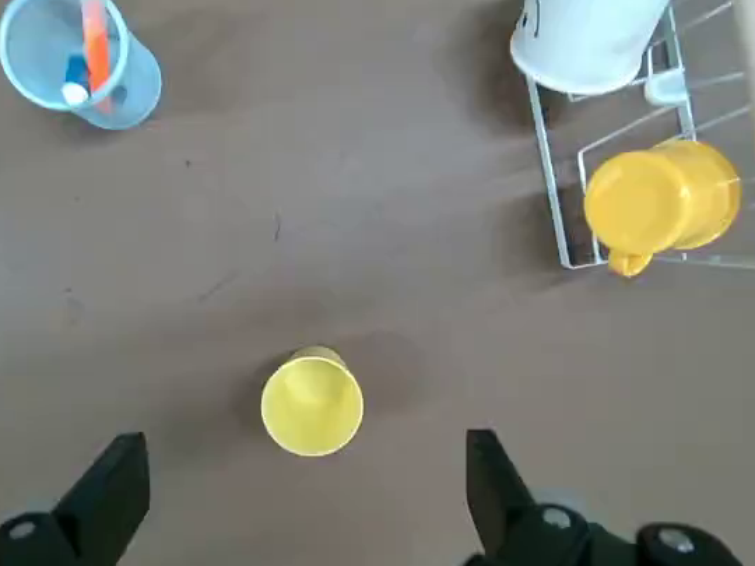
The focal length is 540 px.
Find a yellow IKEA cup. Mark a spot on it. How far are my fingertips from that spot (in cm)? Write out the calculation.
Where the fingertips would meet: pixel (311, 433), depth ≈ 15.6 cm
Yellow IKEA cup: pixel (670, 196), depth ≈ 31.8 cm
Ahead = object depth − fingertip depth = 31.8 − 15.6 = 16.2 cm
Right of the fingertips ≈ 20.3 cm
Down from the fingertips ≈ -8.3 cm
Total distance = √(ahead² + right² + down²) = √(16.2² + 20.3² + (-8.3)²) = 27.3 cm
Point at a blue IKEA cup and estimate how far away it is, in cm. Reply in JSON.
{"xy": [39, 28], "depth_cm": 39.9}
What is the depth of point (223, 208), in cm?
47.9
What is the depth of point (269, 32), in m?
0.47
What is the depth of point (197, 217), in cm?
47.9
